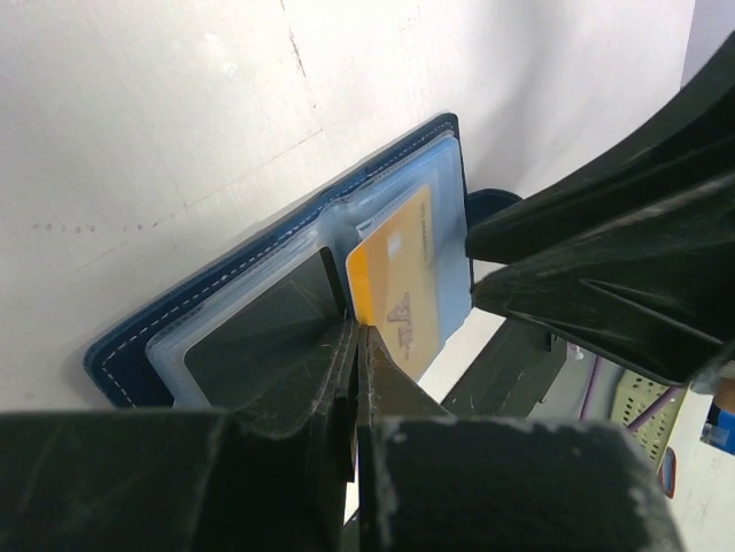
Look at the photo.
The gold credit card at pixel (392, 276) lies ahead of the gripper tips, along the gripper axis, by 2.1 cm.
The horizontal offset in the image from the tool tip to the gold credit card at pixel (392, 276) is 1.1 cm right.
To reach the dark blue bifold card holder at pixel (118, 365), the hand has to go left.
